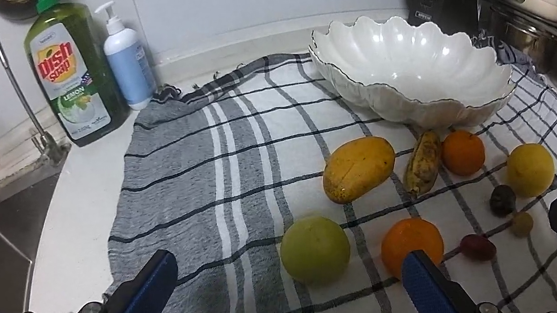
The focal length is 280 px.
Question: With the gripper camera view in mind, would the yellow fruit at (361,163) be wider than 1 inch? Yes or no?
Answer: Yes.

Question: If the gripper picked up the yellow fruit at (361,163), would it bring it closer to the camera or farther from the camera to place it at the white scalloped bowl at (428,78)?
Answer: Farther.

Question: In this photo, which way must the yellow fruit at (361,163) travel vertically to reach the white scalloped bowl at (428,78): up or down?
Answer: Up.

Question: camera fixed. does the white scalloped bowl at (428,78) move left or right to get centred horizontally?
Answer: Left.

